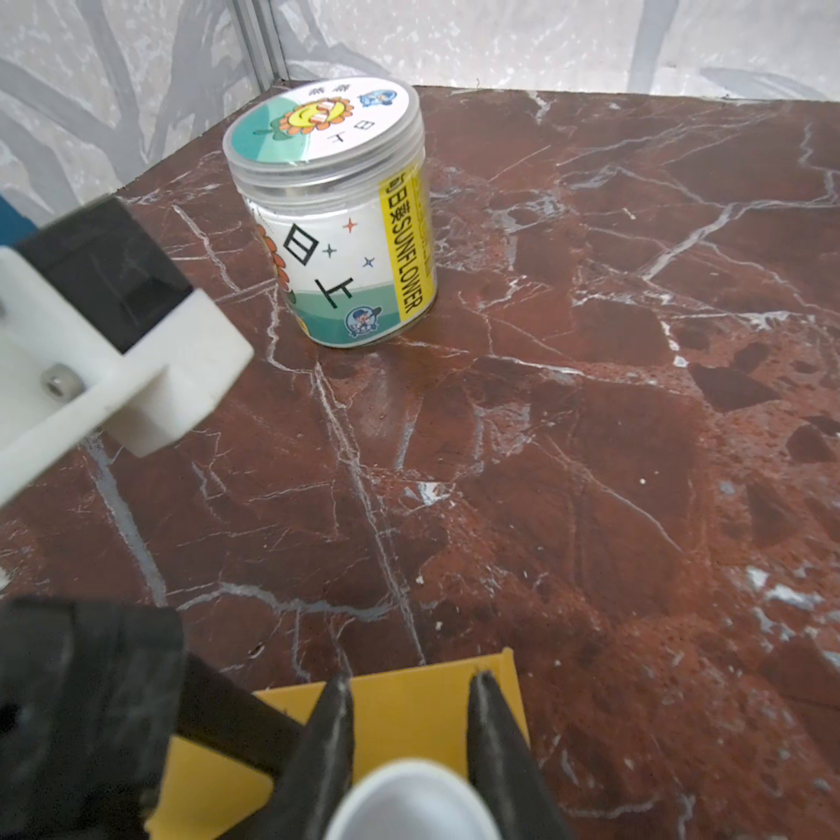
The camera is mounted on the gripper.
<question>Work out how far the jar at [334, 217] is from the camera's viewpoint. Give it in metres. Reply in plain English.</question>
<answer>The distance from the camera to the jar at [334, 217] is 0.188 metres.</answer>
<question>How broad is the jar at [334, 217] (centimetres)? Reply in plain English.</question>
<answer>A grasp on the jar at [334, 217] requires a jaw opening of about 7.2 centimetres.</answer>
